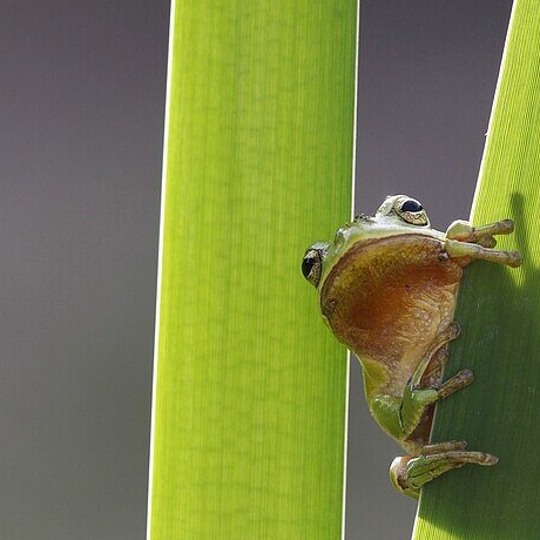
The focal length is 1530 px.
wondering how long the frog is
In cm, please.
3.7 centimeters
